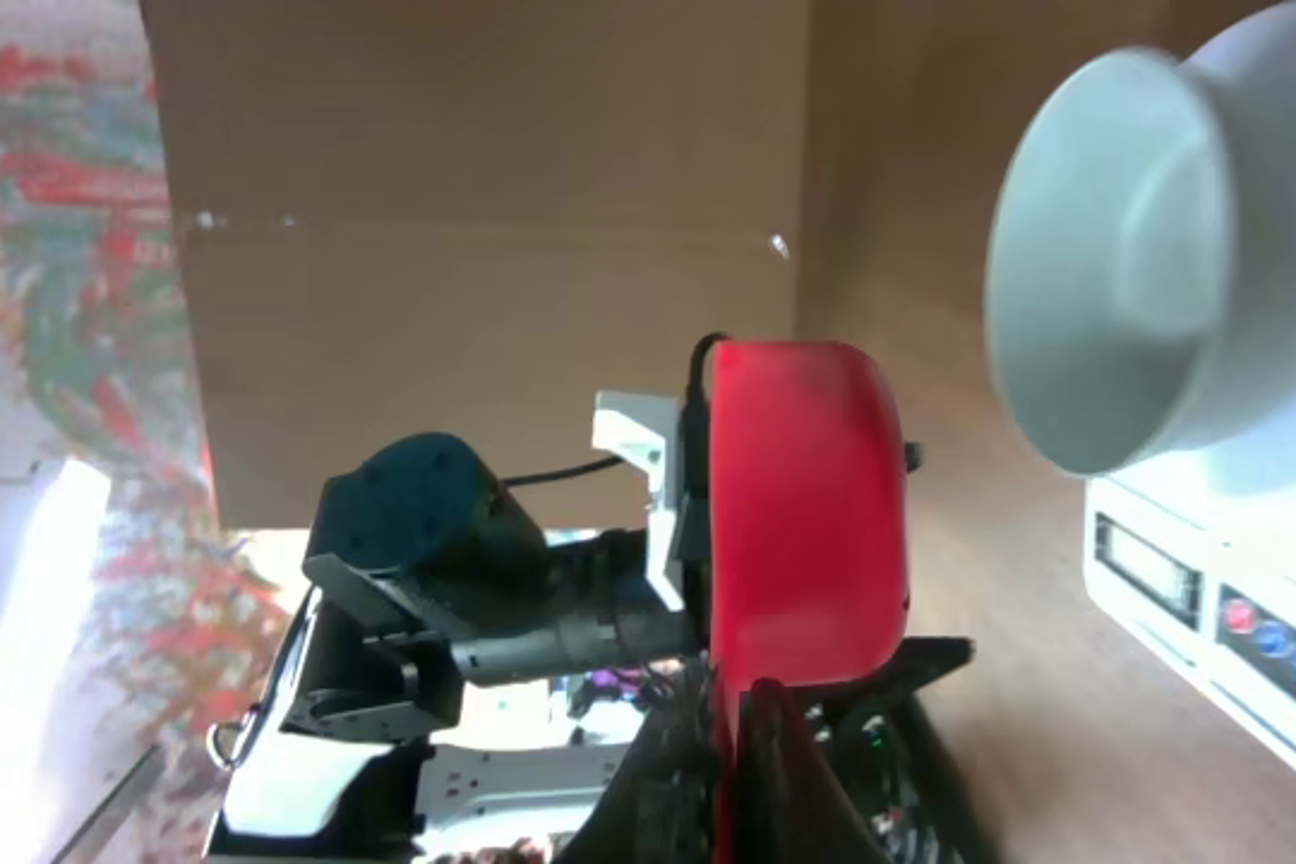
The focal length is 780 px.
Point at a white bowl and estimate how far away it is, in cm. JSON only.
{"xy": [1170, 255], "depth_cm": 25.4}
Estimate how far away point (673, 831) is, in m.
0.059
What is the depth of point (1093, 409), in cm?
26.8
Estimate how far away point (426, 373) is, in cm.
102.9
